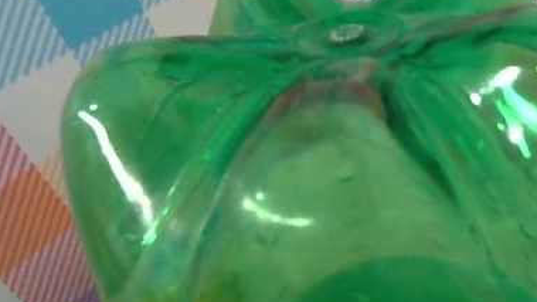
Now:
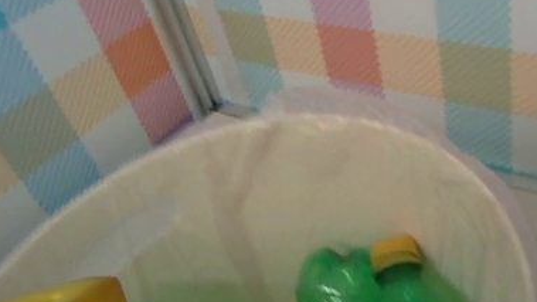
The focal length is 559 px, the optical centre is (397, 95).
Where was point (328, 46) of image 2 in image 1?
hidden
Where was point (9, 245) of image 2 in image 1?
hidden
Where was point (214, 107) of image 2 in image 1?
hidden
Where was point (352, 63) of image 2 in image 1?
hidden
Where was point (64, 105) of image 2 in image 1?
hidden
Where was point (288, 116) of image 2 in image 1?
hidden
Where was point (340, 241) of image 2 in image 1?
out of view
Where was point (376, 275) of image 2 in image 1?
out of view
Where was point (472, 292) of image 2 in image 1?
out of view
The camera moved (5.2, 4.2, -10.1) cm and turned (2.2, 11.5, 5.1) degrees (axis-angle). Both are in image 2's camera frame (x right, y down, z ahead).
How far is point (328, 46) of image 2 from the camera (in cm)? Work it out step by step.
Match in image 1: hidden, so can't triangulate
Estimated depth: about 74.1 cm
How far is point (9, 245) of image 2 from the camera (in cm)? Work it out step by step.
Match in image 1: hidden, so can't triangulate
Estimated depth: about 69.2 cm
